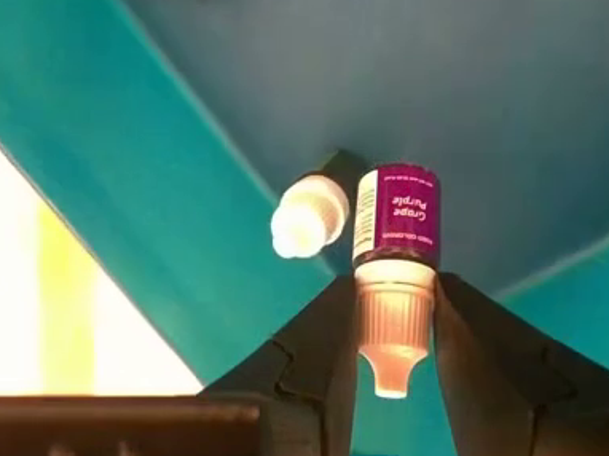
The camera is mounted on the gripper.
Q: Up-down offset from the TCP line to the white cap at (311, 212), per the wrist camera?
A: up by 1.3 cm
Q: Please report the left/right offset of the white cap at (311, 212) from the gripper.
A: left by 2.0 cm
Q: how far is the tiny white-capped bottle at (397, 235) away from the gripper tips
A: about 1.6 cm
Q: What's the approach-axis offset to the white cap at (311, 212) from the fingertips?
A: about 1.9 cm
